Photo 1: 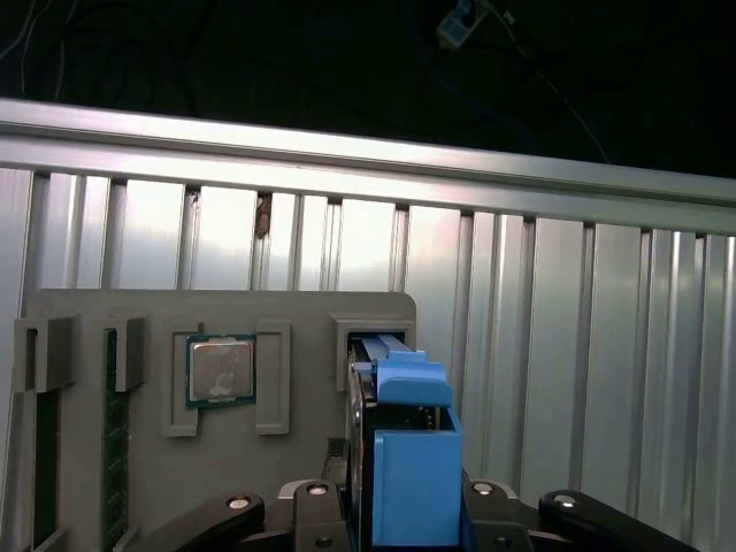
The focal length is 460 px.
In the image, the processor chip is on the left.
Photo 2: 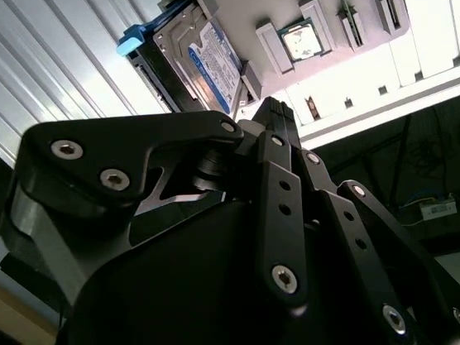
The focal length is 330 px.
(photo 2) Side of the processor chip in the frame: right.
